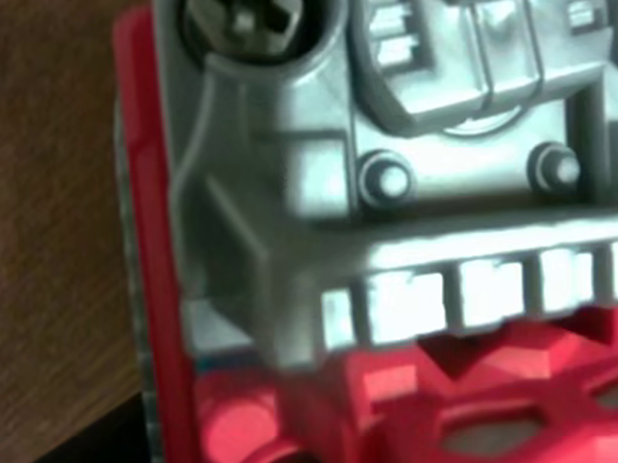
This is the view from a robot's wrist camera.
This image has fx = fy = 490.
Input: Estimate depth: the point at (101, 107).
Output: 10.8 cm
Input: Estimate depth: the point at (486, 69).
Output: 5.7 cm
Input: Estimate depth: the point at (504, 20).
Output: 5.7 cm
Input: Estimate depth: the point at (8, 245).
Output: 10.9 cm
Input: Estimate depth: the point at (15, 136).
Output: 10.9 cm
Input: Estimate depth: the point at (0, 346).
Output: 11.0 cm
